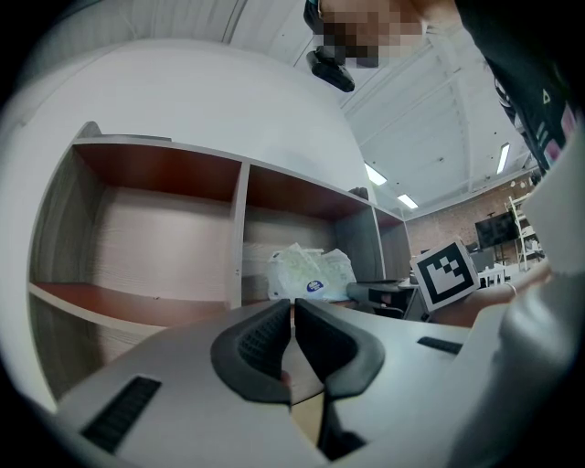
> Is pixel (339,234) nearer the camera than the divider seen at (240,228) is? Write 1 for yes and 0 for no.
0
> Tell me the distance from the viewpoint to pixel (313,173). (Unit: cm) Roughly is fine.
Pixel (313,173) sits about 44 centimetres away.
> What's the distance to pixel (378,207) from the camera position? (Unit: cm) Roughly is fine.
The depth is 34 centimetres.
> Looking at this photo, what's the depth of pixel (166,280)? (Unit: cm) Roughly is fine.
Roughly 19 centimetres from the viewpoint.
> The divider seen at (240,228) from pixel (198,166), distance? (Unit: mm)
My estimate is 127 millimetres.
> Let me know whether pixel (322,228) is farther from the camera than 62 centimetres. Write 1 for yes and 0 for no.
0
